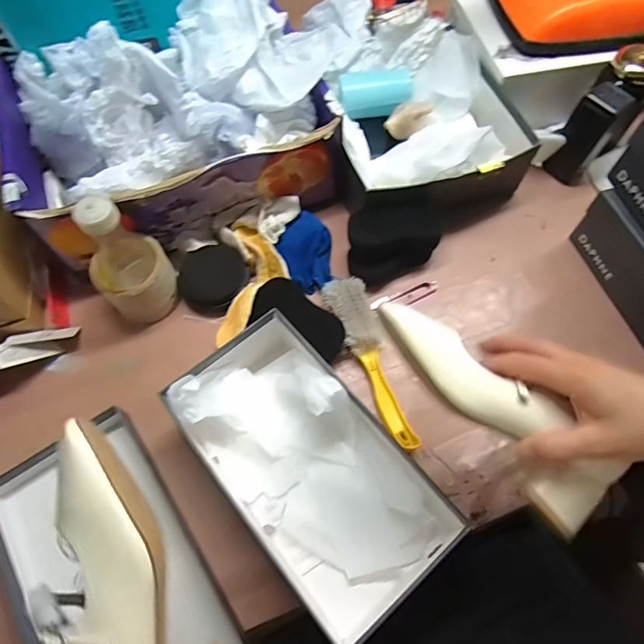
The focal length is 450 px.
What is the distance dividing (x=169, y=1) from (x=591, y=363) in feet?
2.219

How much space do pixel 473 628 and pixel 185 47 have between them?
737mm

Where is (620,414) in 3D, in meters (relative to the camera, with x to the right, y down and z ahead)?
(0.200, 0.062, 0.303)

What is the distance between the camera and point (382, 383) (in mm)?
553

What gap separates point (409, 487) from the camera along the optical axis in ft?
1.517

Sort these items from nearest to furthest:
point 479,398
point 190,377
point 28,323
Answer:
point 479,398 < point 190,377 < point 28,323

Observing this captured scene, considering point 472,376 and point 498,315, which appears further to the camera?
point 498,315

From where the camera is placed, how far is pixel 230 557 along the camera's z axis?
48.4cm

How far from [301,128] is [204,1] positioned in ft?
0.627

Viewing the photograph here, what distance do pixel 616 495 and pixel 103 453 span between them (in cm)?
74.1

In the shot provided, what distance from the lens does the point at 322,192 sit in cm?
66.5

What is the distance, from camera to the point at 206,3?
0.560m

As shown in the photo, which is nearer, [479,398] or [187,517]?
[479,398]

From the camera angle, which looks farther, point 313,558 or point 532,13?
point 532,13

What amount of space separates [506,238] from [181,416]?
1.645ft

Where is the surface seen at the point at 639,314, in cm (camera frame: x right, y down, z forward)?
(39.6, -0.9, 56.4)

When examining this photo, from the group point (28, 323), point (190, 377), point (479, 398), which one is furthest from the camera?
point (28, 323)

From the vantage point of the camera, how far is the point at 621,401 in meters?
0.304

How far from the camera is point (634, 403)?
30.0cm

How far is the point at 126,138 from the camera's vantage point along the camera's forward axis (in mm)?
583

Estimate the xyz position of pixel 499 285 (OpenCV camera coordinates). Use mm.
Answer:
(239, -50, 607)

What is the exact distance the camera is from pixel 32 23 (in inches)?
23.37

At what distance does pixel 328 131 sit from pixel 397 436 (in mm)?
374
